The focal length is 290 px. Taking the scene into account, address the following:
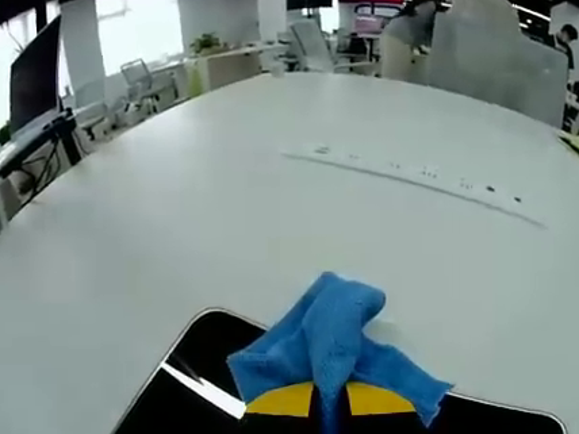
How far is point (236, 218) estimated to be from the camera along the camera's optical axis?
0.241 metres

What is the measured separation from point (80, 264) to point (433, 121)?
533 millimetres

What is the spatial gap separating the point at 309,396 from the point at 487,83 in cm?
92.5

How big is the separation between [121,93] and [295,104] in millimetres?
4431

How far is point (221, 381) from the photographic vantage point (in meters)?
0.124

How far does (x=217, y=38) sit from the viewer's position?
340.9cm

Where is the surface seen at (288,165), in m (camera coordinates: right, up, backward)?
(-0.001, 0.056, -0.309)

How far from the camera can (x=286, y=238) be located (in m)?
0.214

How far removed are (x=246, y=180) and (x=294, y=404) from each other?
23.9 cm

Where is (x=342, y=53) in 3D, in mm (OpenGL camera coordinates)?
(837, 2881, -4322)

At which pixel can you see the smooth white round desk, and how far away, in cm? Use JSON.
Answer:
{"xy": [203, 196], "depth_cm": 27.6}

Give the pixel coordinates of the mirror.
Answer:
(176, 421)

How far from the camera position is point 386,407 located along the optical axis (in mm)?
74

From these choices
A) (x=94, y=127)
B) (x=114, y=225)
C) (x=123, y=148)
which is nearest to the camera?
(x=114, y=225)

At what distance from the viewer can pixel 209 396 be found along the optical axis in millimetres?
117

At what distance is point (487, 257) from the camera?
17.7cm

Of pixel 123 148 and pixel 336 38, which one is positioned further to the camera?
pixel 336 38

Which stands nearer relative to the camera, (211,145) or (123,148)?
(211,145)

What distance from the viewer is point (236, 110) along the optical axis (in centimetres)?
53.5
